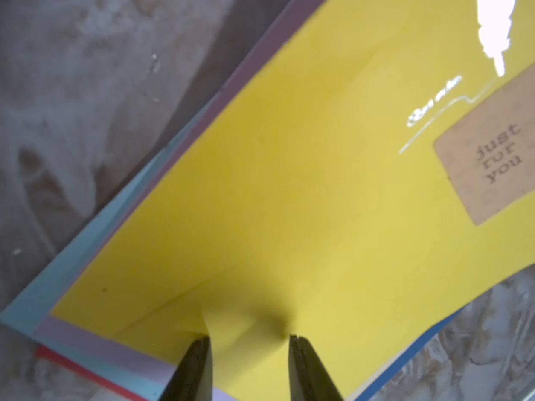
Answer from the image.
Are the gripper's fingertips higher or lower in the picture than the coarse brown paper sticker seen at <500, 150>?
In the picture, the gripper's fingertips appear lower than the coarse brown paper sticker seen at <500, 150>.
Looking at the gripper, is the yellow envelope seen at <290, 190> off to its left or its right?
My answer: right.
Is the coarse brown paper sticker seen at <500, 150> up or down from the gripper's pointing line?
Go up.
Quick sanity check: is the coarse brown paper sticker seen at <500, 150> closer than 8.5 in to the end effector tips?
Yes.
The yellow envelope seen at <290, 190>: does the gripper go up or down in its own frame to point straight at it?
It's up in the gripper's frame.
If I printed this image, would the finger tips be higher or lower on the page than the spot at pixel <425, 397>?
The finger tips are higher in the image.
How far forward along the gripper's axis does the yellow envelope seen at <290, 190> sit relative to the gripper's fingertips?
Looks like 0.7 cm.
